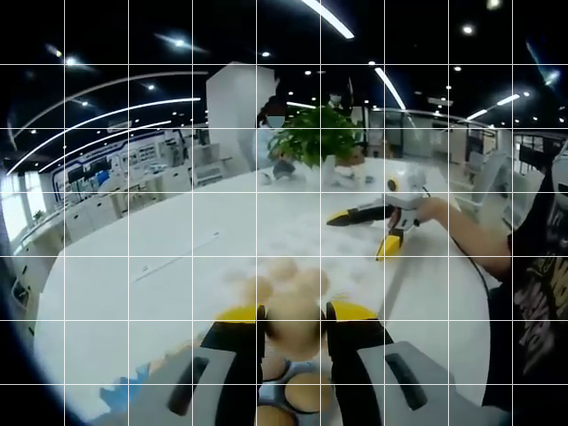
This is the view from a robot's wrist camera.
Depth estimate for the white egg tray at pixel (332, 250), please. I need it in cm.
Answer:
roughly 30.6 centimetres
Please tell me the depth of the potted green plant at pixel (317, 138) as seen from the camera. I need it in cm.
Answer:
roughly 64.6 centimetres
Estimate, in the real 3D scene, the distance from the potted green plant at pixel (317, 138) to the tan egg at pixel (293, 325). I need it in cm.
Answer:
roughly 66.4 centimetres
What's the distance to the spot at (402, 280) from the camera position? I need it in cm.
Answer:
roughly 25.0 centimetres
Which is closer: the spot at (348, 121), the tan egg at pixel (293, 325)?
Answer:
the tan egg at pixel (293, 325)
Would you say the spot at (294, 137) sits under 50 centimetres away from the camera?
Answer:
no
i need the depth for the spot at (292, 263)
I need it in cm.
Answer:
roughly 26.3 centimetres
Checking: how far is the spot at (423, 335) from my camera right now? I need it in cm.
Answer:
roughly 15.3 centimetres
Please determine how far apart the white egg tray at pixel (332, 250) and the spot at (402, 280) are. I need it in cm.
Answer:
roughly 13.0 centimetres
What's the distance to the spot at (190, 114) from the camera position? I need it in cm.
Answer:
roughly 424.6 centimetres
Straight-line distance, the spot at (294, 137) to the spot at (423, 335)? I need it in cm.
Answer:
roughly 77.7 centimetres
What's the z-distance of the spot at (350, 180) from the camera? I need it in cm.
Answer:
roughly 74.4 centimetres
